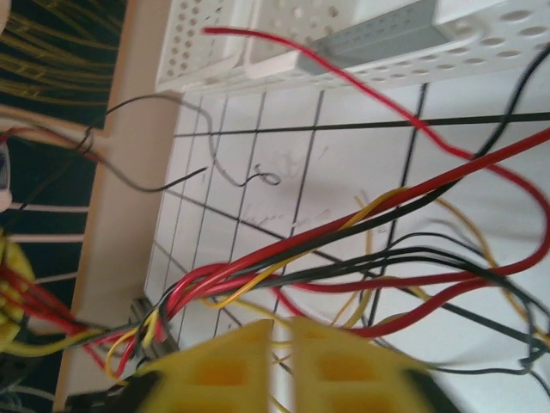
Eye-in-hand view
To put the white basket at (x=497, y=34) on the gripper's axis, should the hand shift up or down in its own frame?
In the end effector's frame, pointing straight at the white basket at (x=497, y=34) requires the gripper to move up.
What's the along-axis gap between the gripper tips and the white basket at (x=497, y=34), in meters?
In the pointing direction, the distance still to close between the jaws and the white basket at (x=497, y=34) is 0.080m.
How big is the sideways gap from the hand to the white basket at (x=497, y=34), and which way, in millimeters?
The side-to-side move that centers the gripper on the white basket at (x=497, y=34) is 84mm to the right.
